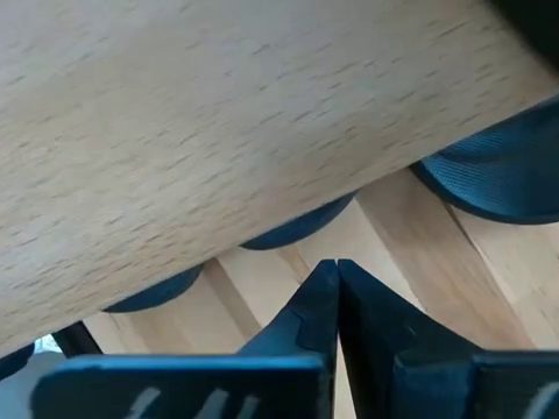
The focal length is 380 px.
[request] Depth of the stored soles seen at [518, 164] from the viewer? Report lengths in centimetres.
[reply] 18.3 cm
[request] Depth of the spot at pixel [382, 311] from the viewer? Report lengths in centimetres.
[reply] 7.1 cm
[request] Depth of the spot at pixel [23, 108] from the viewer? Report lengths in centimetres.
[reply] 7.7 cm
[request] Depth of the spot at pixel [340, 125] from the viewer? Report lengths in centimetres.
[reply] 7.2 cm
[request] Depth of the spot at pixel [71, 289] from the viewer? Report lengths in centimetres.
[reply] 8.2 cm
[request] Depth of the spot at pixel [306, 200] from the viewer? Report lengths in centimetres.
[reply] 7.5 cm
